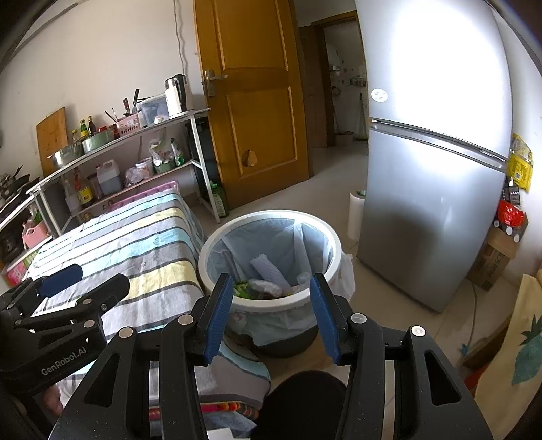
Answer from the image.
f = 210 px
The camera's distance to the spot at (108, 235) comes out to 15.0 inches.
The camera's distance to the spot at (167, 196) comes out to 19.9 inches.
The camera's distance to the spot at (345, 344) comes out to 2.6 inches.
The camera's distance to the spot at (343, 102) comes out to 108.4 inches.
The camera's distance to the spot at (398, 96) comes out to 17.0 inches.
